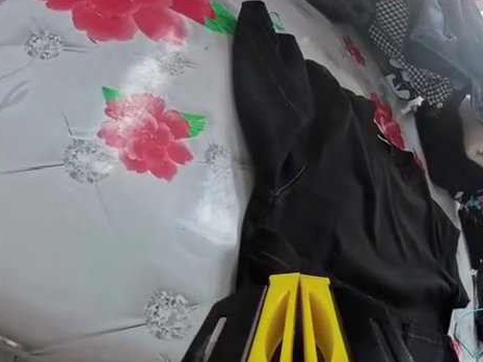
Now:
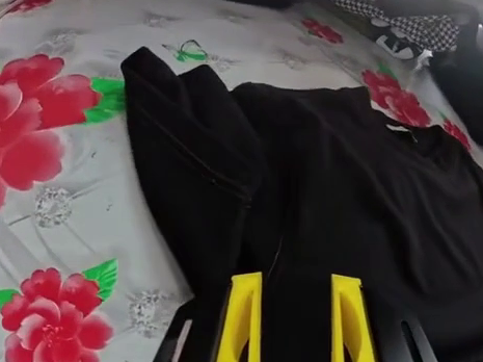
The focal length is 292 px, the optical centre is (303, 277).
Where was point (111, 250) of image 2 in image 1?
[204, 110]
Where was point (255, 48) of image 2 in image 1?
[311, 41]
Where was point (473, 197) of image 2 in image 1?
[421, 208]
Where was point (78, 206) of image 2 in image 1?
[188, 72]
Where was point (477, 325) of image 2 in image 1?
[404, 289]
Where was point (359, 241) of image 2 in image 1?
[348, 191]
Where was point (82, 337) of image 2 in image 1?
[169, 150]
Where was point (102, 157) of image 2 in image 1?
[211, 53]
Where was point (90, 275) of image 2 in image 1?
[186, 117]
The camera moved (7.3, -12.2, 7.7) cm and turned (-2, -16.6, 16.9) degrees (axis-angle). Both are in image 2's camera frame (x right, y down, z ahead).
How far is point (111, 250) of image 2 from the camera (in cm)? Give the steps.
Same point in image 1: (204, 110)
Lens distortion: too large to triangulate
Depth ≈ 18.2 cm
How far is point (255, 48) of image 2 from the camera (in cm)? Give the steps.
Same point in image 1: (311, 41)
Lens distortion: too large to triangulate
Depth ≈ 31.8 cm
